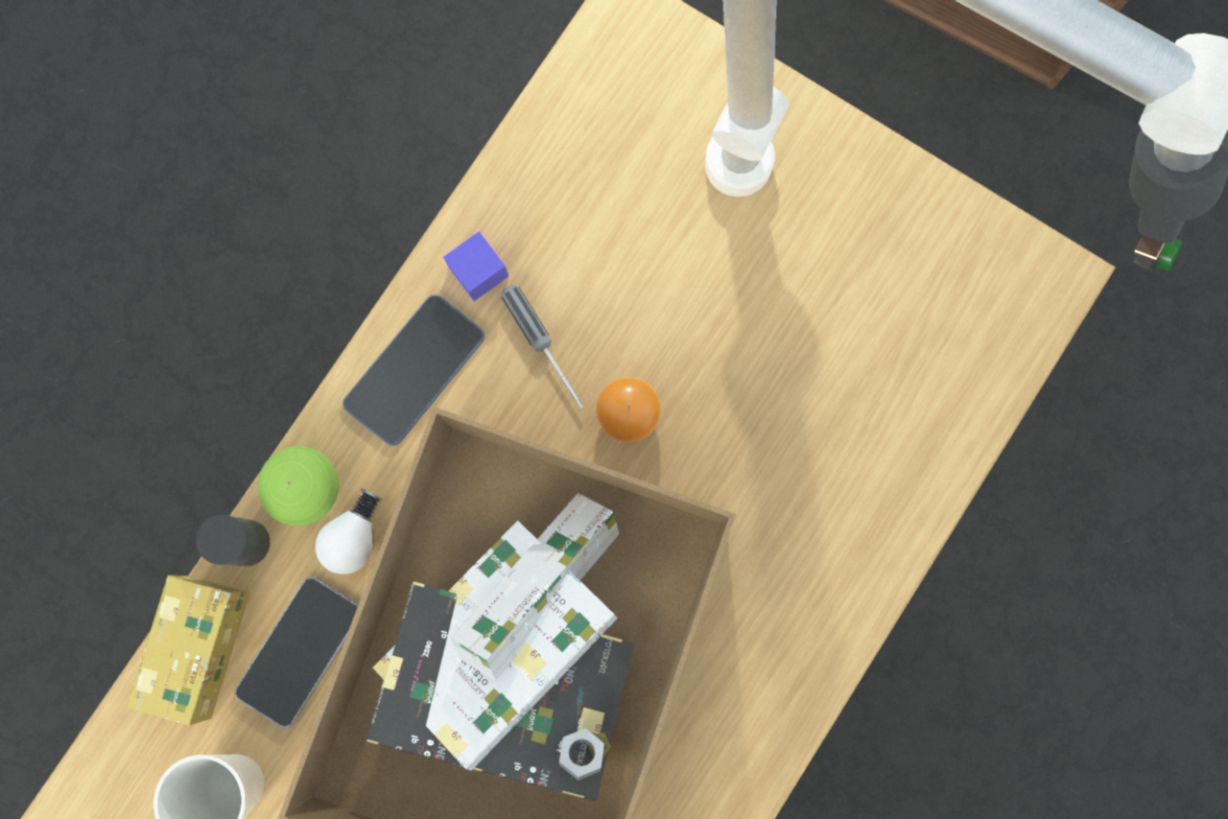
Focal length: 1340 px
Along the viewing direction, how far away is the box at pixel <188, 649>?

128cm

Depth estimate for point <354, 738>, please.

133cm

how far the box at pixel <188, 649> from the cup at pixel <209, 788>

15cm

